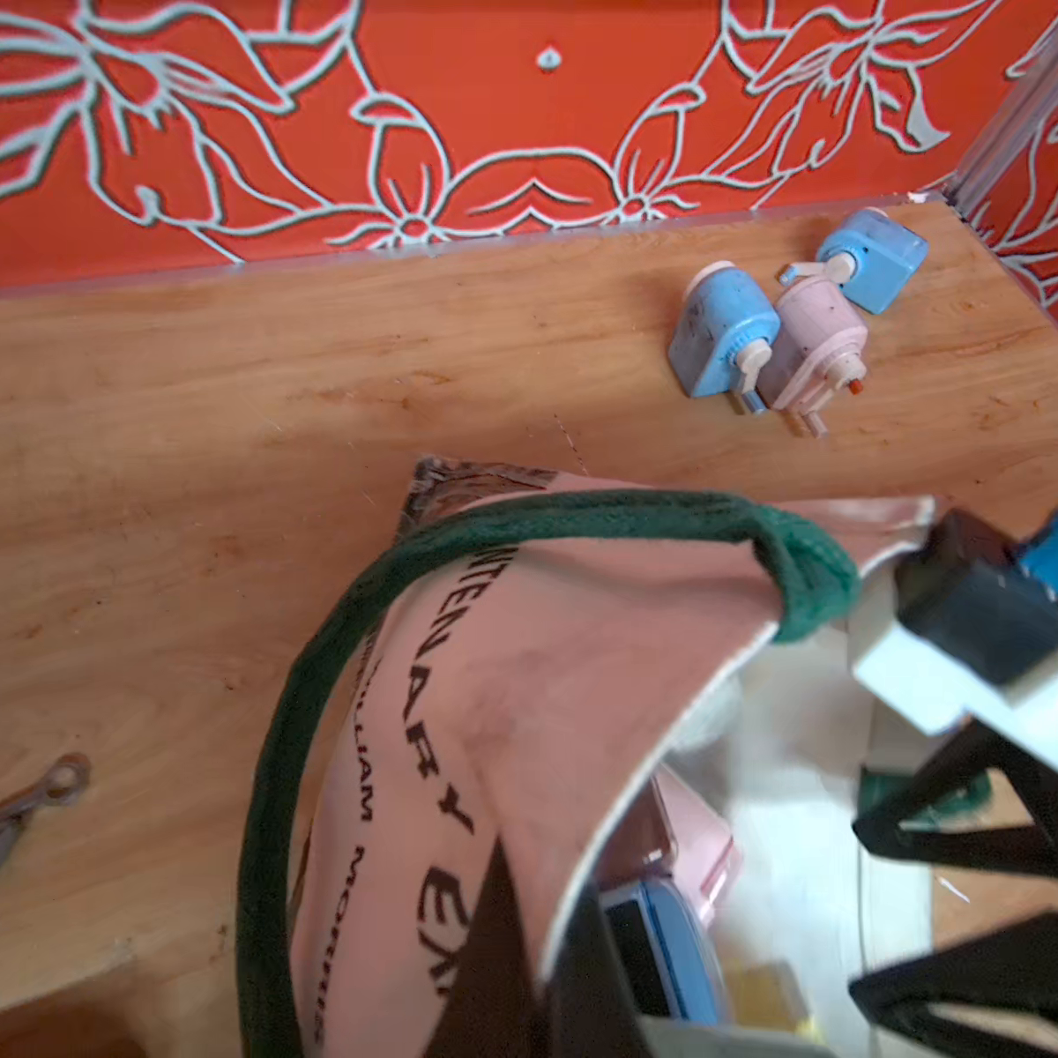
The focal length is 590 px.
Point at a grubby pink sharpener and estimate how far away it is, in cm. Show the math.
Pixel: (815, 365)
Edges: (780, 331), (861, 381)
Apparent size = √((861 − 780)² + (381 − 331)²) = 95 px
Real size ≈ 7.0 cm
Depth = focal length × real size ÷ apparent size = 590 × 7.0 ÷ 95 = 43.5 cm
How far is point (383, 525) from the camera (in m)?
0.412
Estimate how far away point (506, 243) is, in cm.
56.7
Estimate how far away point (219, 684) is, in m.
0.349
